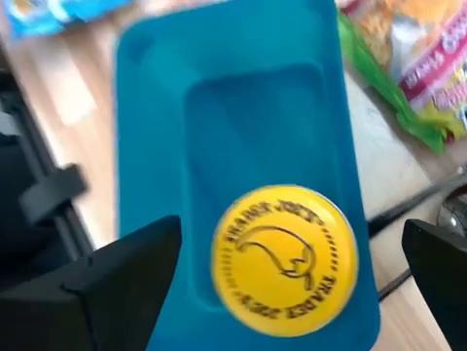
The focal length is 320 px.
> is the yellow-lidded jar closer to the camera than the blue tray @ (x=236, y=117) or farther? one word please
closer
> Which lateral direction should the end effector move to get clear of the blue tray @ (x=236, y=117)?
right
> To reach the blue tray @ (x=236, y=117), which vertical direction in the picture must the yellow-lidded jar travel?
up
